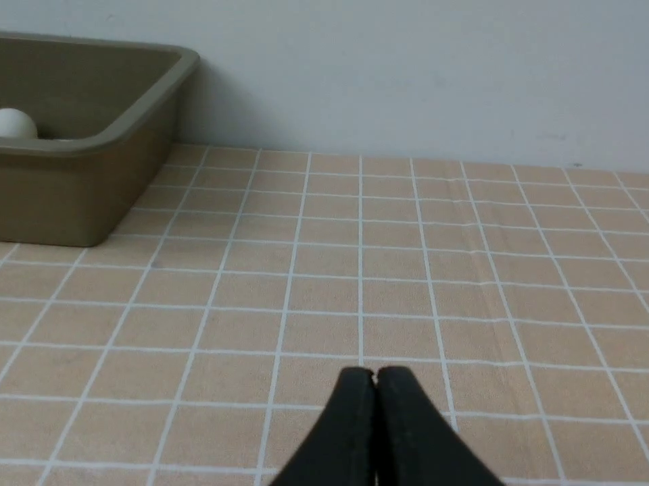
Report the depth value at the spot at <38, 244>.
approx. 44.0 cm
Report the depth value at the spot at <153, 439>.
approx. 30.3 cm
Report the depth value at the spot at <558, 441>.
approx. 30.5 cm
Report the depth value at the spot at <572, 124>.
approx. 55.8 cm
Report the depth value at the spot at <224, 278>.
approx. 41.5 cm
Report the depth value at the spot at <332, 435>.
approx. 8.8 cm
